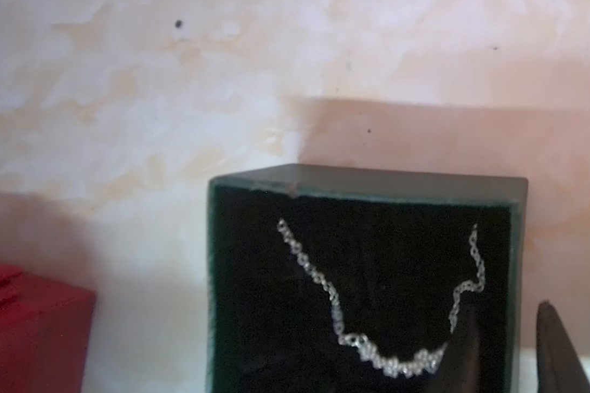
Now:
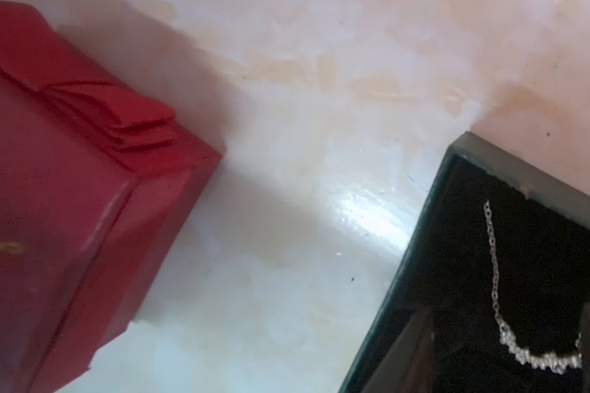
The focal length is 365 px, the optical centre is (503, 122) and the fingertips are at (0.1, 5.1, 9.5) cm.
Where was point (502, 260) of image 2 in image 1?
[332, 274]
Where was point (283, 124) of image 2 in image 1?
[139, 236]
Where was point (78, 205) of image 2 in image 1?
out of view
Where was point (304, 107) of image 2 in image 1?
[150, 212]
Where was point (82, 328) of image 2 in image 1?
out of view
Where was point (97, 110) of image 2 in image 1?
out of view
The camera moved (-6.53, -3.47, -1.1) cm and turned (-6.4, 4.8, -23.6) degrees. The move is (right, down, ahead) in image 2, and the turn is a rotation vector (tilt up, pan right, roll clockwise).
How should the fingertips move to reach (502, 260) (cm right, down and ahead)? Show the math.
Same point in image 1: (332, 274)
Lens distortion: small
Without the rotation = (332, 274) rotated by (6.4, -4.8, 23.6) degrees = (259, 148)
Disparity in x = 259 - 502 = -243 px
Pixels from centre = 259 - 503 = -244 px
Depth = (focal length * move right - pixels from centre * move ahead) / disparity = (365 * (-6.53) - (-244) * (-1.1)) / (-243) = (-2383.45 - 268.4) / (-243) = -2651.85 / (-243) = 10.9 cm
Right of the camera ≈ 0.0 cm
Down from the camera ≈ 3.9 cm
Offset = (right, down, depth) - fingertips = (0.0, 3.9, 10.9) - (0.1, 5.1, 9.5) = (-0.1, -1.2, 1.4) cm
Is that point where the fingertips would close? no
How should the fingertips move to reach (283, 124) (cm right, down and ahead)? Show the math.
Same point in image 1: (139, 236)
Lens distortion: small
Without the rotation = (139, 236) rotated by (6.4, -4.8, 23.6) degrees = (66, 29)
Disparity in x = 66 - 283 = -217 px
Pixels from centre = 66 - 503 = -437 px
Depth = (focal length * move right - pixels from centre * move ahead) / disparity = (365 * (-6.53) - (-437) * (-1.1)) / (-217) = (-2383.45 - 480.7) / (-217) = -2864.15 / (-217) = 13.2 cm
Right of the camera = (x - centre x) * depth / focal length = (283 - 503) * 13.2 / 365 = -8.0 cm
Down from the camera = (y - centre y) * depth / focal length = (124 - 122) * 13.2 / 365 = 0.1 cm
Offset = (right, down, depth) - fingertips = (-8.0, 0.1, 13.2) - (0.1, 5.1, 9.5) = (-8.1, -5.0, 3.7) cm
Is that point where the fingertips would close? no
